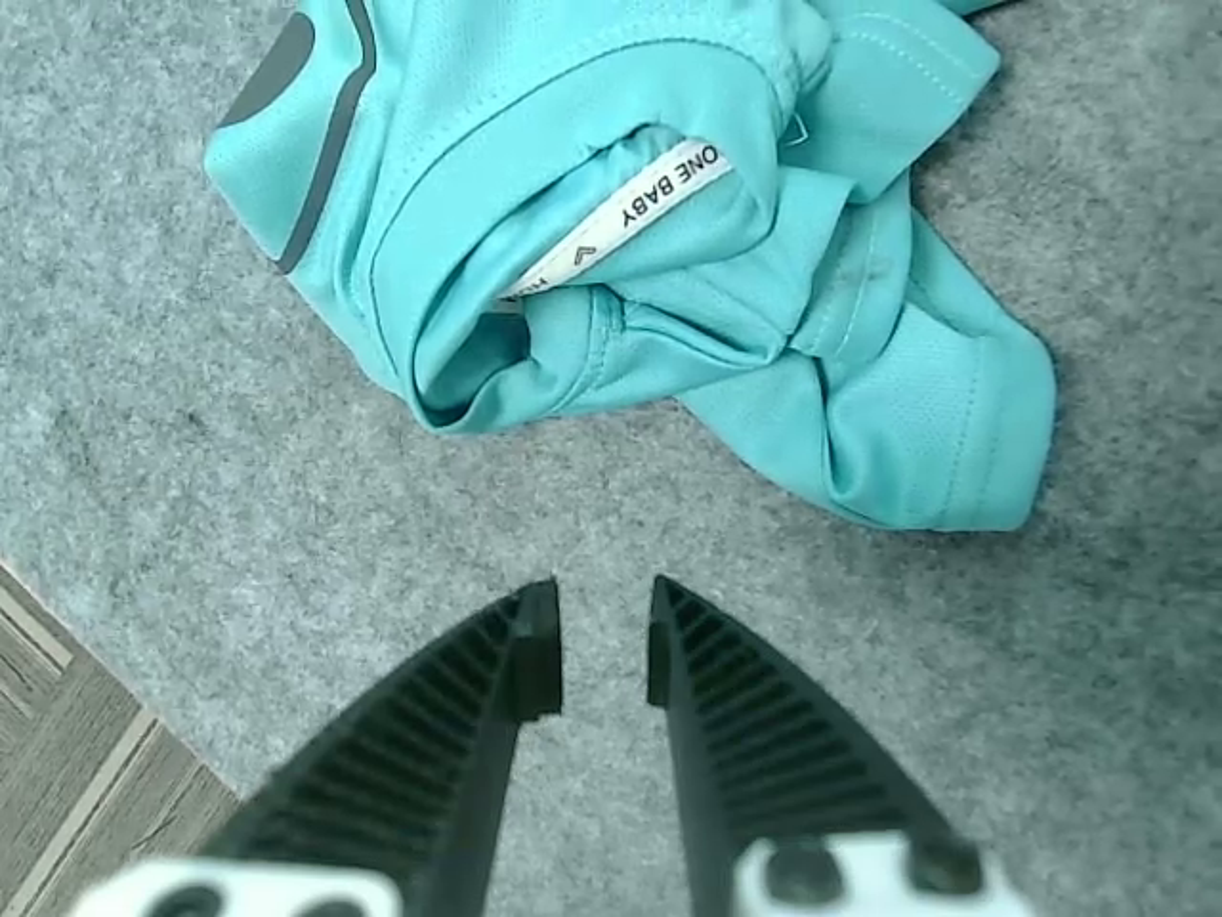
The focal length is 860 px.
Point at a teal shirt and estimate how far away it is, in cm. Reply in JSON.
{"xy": [413, 144], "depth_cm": 18.4}
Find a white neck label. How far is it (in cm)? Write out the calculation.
Location: (690, 167)
Edges: (501, 297), (715, 149)
Size in pixels = sqrt((715 - 501)**2 + (297 - 149)**2) = 260 px
True size ~ 5.2 cm
Distance = focal length * true size / size in pixels = 860 * 5.2 / 260 = 17.2 cm
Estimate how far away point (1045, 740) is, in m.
0.201
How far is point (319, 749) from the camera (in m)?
0.095
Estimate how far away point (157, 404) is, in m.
0.255
